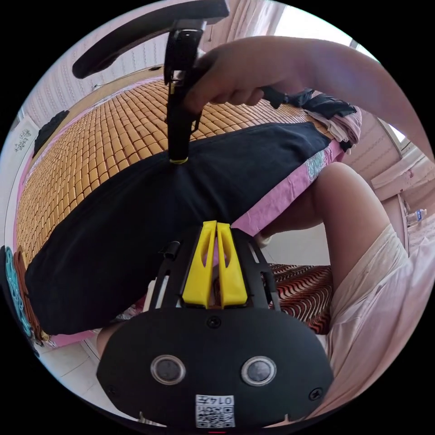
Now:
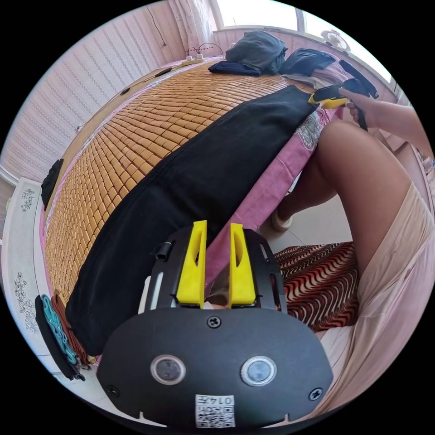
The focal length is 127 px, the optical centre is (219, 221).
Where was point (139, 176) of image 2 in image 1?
[156, 149]
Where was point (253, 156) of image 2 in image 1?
[270, 169]
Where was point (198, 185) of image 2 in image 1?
[220, 176]
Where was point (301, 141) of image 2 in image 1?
[306, 171]
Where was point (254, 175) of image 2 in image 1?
[268, 185]
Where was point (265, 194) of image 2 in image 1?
[271, 204]
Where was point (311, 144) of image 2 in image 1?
[313, 176]
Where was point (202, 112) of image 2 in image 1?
[231, 115]
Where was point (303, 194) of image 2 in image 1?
[290, 217]
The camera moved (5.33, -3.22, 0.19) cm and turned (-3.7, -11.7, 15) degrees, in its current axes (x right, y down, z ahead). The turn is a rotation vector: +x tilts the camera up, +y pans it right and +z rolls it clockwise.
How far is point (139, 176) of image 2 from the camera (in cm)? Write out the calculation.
Match in image 1: (156, 149)
Lens distortion: too large to triangulate
Depth: about 23.1 cm
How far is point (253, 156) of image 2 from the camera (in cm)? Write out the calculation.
Match in image 1: (270, 169)
Lens distortion: too large to triangulate
Depth: about 19.1 cm
